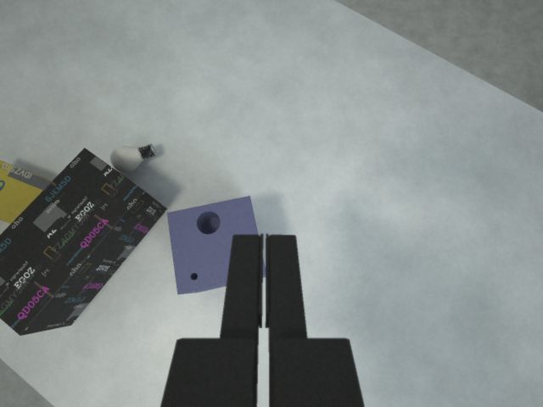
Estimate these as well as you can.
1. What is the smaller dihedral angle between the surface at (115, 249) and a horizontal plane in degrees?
90
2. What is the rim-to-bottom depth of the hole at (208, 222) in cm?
2.0
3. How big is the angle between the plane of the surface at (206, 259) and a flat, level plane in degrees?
0
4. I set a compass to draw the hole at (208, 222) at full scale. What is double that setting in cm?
1.9
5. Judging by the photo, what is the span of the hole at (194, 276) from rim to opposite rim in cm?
0.5
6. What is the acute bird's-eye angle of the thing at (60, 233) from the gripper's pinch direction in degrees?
55
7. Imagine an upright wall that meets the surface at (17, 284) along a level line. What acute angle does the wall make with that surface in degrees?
90
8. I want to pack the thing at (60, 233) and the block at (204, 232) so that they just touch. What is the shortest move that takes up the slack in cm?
3.2
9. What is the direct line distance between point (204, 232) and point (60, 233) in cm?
11.4
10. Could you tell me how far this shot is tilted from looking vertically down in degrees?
16
